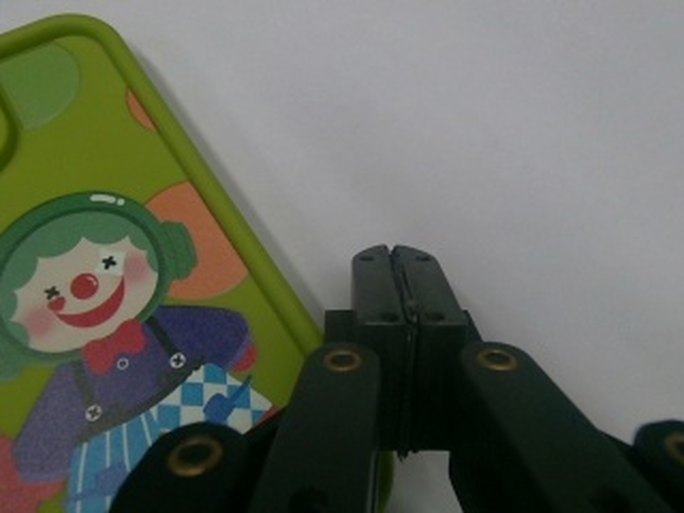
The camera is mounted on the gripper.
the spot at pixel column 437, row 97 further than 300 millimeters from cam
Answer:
Nope.
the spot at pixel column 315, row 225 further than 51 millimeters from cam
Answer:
Yep.
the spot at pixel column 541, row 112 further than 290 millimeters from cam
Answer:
Nope.
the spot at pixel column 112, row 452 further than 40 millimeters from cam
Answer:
Yep.
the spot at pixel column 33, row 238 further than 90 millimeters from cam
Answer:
Yep.
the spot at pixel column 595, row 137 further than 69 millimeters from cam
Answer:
Yep.
